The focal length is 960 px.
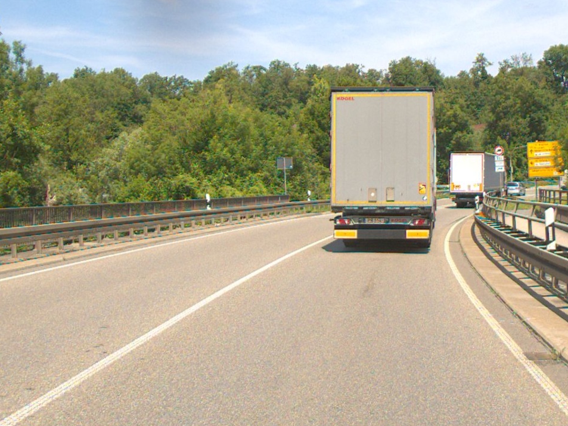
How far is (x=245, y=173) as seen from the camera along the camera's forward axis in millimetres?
56676

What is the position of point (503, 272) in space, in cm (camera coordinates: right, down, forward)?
(398, 103, 1723)

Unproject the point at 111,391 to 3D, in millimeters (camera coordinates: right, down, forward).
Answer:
(-1318, 1302, 7513)

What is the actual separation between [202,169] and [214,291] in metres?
38.0

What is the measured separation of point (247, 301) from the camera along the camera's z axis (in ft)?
44.2

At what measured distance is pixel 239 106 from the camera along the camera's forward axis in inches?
2484

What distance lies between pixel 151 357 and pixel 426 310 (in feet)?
15.5

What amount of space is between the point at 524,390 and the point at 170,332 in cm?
437

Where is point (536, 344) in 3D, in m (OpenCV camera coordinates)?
(2.59, 1.29, 9.76)

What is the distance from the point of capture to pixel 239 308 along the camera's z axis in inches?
500

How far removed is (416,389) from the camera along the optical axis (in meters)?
7.59

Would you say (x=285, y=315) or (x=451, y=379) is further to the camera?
(x=285, y=315)

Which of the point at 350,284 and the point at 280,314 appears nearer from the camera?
the point at 280,314

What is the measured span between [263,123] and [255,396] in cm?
5387

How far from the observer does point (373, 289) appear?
15.0 metres

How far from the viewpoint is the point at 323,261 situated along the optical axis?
67.9 ft

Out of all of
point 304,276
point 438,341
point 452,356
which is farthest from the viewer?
point 304,276

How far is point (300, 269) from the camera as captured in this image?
1907 centimetres

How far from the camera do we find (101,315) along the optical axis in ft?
39.4

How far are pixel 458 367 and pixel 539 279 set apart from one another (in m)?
7.28

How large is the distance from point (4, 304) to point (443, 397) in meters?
7.57

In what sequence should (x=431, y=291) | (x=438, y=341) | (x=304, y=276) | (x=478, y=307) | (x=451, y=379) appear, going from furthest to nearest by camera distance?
(x=304, y=276)
(x=431, y=291)
(x=478, y=307)
(x=438, y=341)
(x=451, y=379)

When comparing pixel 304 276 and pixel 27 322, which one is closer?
pixel 27 322
